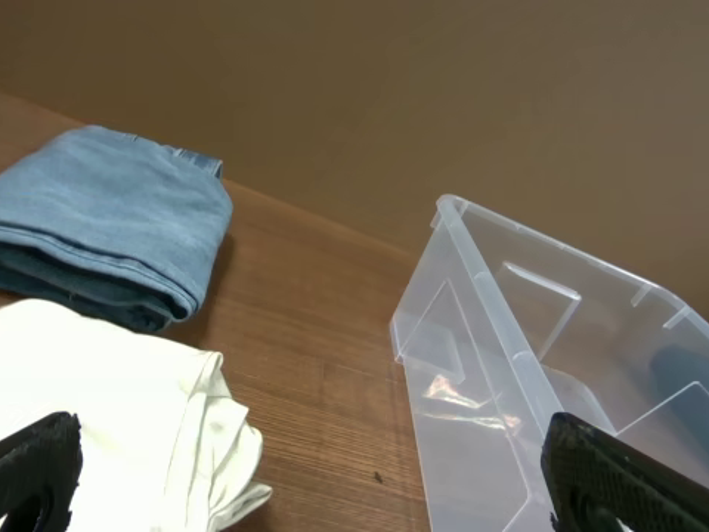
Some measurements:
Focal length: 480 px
Check whether the distance from the camera to point 423,282 exceeds 100 cm. Return a boolean. -> False
How far does the camera sit from point 359,460 in cm? -> 31.8
please estimate depth for point 697,321
Answer in cm. -> 43.4
depth from camera for point 333,195
Answer in cm. -> 60.2
